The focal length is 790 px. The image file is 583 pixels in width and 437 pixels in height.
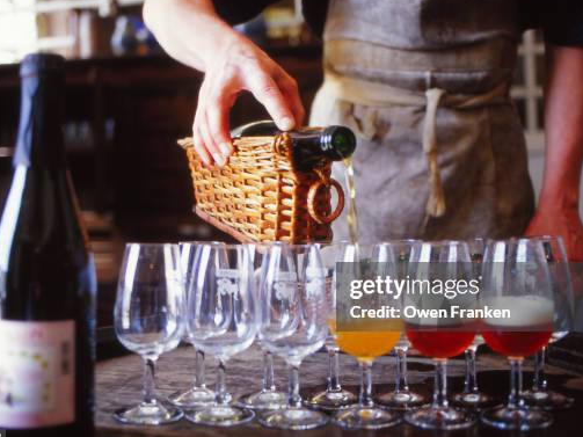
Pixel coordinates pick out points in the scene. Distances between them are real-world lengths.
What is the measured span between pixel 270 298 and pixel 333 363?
17cm

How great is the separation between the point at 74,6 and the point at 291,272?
390 centimetres

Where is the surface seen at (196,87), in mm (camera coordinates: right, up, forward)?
(-446, 615, 3698)

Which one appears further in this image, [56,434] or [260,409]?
[260,409]

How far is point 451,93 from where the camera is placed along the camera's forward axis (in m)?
1.80

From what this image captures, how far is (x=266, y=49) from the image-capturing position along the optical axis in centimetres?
346

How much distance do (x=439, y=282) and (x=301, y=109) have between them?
49 cm

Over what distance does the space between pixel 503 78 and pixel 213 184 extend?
0.81 metres

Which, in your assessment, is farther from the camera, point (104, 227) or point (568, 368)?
point (104, 227)

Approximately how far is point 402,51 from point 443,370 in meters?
0.95

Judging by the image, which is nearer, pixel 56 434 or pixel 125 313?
pixel 56 434

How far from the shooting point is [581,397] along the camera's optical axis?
3.61ft

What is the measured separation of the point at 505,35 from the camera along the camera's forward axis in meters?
1.84

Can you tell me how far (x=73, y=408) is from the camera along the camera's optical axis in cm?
80

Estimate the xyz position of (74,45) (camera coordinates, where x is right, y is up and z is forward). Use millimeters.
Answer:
(-1124, 896, 4072)

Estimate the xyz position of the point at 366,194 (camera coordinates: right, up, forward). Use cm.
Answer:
(17, 6, 181)

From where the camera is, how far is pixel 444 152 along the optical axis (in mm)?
1790

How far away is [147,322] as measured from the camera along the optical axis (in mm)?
973

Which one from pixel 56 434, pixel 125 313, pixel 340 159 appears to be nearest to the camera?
pixel 56 434

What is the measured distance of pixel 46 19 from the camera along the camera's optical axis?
179 inches

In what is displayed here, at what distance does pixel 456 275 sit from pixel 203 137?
52cm

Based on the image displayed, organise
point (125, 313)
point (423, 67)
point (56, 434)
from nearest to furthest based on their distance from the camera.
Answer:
point (56, 434) < point (125, 313) < point (423, 67)

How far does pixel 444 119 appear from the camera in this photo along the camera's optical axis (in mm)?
1783
